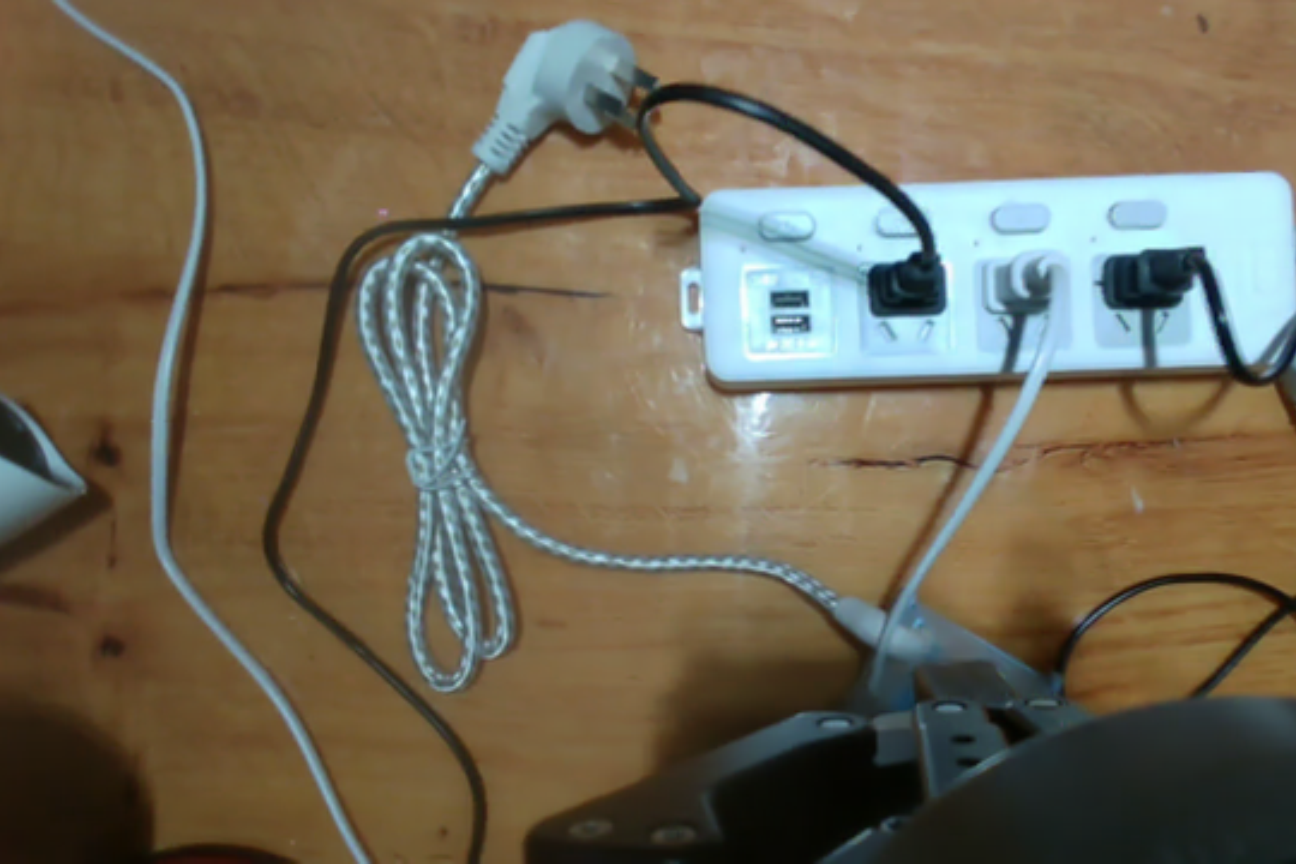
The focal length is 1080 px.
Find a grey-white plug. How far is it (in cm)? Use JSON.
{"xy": [565, 68], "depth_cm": 38.8}
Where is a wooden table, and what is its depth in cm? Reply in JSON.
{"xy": [589, 627], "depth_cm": 41.0}
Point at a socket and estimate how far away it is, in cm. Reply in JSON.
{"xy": [997, 274], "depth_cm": 38.4}
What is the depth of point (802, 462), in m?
0.42
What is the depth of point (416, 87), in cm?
41.7
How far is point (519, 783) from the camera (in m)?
0.41
